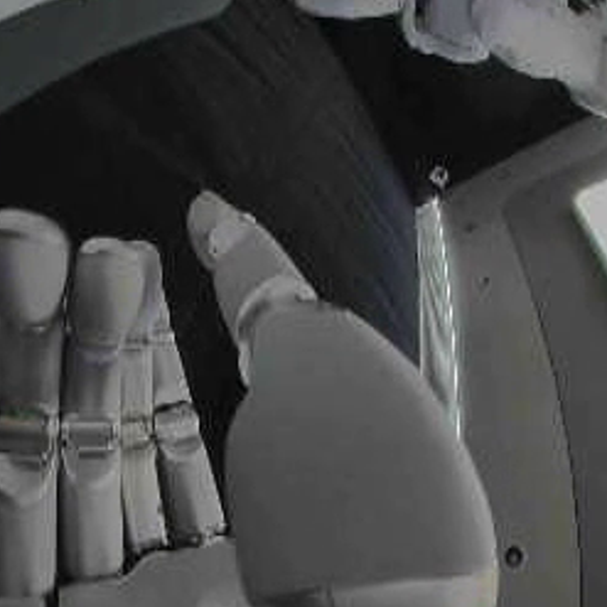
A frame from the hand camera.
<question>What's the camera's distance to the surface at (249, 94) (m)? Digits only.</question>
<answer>1.25</answer>
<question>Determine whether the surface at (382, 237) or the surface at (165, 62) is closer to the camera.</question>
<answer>surface at (165, 62)</answer>
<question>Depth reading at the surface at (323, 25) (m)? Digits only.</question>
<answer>2.47</answer>
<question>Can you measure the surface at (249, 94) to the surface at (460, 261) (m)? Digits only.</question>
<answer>1.83</answer>
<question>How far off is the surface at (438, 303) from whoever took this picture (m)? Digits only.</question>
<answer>2.32</answer>
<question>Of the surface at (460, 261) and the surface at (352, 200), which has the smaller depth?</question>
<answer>surface at (352, 200)</answer>
